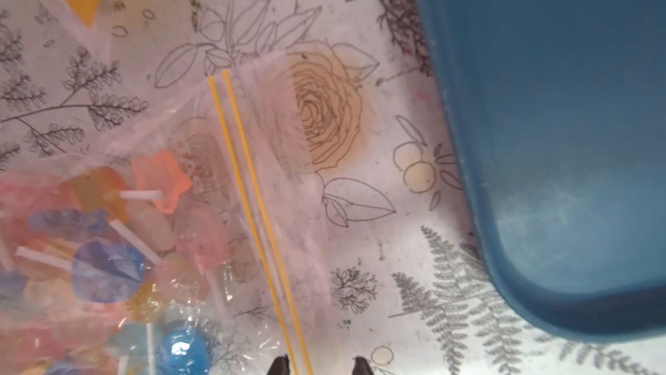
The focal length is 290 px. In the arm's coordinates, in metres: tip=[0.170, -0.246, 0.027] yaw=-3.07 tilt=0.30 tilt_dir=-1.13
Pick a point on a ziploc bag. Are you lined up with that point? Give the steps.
Ziploc bag: at (122, 276)
Spot straight below the gripper: (328, 331)
Error right in the image ≈ -0.083 m
Error up in the image ≈ 0.019 m
Image right, in the arm's axes = (cos(yaw), sin(yaw)) = (cos(-3.07), sin(-3.07)) = (-0.997, -0.072)
Image up, in the arm's axes = (-sin(yaw), cos(yaw)) = (0.072, -0.997)
Move = error right × image right + error up × image up = -0.083 × (-0.997, -0.072) + 0.019 × (0.072, -0.997) = (0.084, -0.013) m
New position = tip + move = (0.170, -0.246) + (0.084, -0.013) = (0.254, -0.259) m
Distance to move = √(0.084² + (-0.013)²) = 0.085 m
Lined up (within 0.02 m)? 0.085 ≥ 0.02, so no
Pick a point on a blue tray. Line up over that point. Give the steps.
Blue tray: at (589, 31)
Spot straight below the gripper: (328, 331)
Error right in the image ≈ 0.074 m
Error up in the image ≈ 0.095 m
Image right, in the arm's axes = (cos(yaw), sin(yaw)) = (cos(-3.07), sin(-3.07)) = (-0.997, -0.072)
Image up, in the arm's axes = (-sin(yaw), cos(yaw)) = (0.072, -0.997)
Move = error right × image right + error up × image up = 0.074 × (-0.997, -0.072) + 0.095 × (0.072, -0.997) = (-0.067, -0.100) m
New position = tip + move = (0.170, -0.246) + (-0.067, -0.100) = (0.103, -0.346) m
Distance to move = √((-0.067)² + (-0.100)²) = 0.120 m
Lined up before moving (within 0.02 m)? 0.120 ≥ 0.02, so no
